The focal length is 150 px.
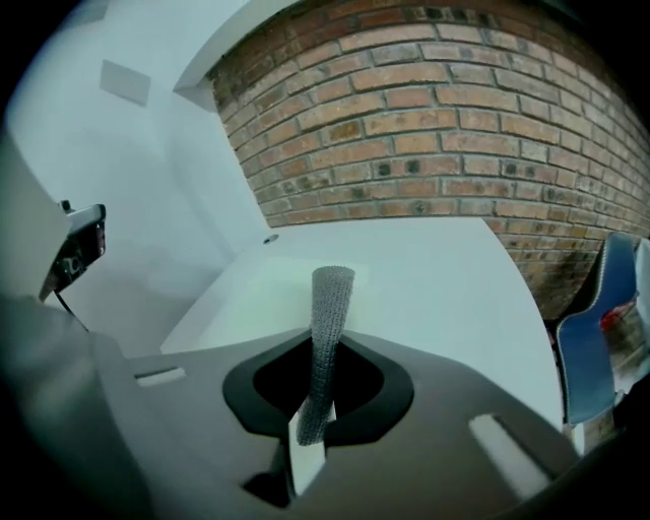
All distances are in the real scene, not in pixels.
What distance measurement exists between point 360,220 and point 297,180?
0.256 meters

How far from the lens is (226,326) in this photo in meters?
0.295

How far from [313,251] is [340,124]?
362 millimetres

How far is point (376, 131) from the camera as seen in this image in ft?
1.034

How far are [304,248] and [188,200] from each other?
1.373ft

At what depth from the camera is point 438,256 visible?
29.0cm

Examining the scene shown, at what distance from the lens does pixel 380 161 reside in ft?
1.190

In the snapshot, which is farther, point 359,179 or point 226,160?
point 226,160

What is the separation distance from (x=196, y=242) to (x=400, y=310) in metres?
0.598

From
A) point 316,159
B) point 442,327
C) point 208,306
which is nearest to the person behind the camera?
point 442,327

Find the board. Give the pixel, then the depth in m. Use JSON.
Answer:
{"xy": [273, 305], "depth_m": 0.317}

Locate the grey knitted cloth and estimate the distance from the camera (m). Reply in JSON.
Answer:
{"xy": [328, 335], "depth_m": 0.083}

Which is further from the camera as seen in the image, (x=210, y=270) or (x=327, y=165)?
(x=210, y=270)

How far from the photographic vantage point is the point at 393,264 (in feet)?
1.025

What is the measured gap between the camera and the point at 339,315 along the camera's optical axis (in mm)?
85

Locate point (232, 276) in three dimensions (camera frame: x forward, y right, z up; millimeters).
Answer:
(449, -304, -63)

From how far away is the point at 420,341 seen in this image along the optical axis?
18.0cm

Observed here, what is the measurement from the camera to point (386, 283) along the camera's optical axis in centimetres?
28.0

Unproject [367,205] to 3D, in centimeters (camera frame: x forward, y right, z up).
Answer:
(46.1, 13.1, 16.4)
